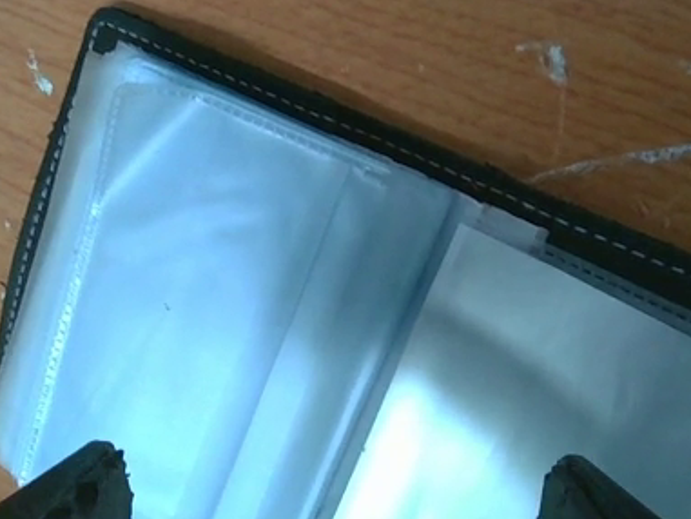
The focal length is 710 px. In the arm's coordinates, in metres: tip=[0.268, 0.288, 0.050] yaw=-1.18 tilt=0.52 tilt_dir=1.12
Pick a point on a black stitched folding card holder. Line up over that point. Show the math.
Black stitched folding card holder: at (341, 340)
Going straight down, the gripper lands at: (404, 406)
Gap right in the picture ≈ -0.011 m
Gap up in the picture ≈ 0.011 m
Picture right, in the arm's axes = (cos(yaw), sin(yaw)) = (cos(-1.18), sin(-1.18)) = (0.381, -0.925)
Picture up, in the arm's axes = (-sin(yaw), cos(yaw)) = (0.925, 0.381)
Move = gap right × picture right + gap up × picture up = -0.011 × (0.381, -0.925) + 0.011 × (0.925, 0.381) = (0.006, 0.014) m
New position = tip + move = (0.268, 0.288) + (0.006, 0.014) = (0.274, 0.302) m
Distance to move = √(0.006² + 0.014²) = 0.015 m
Lined up already (within 0.02 m)? 0.015 < 0.02, so yes
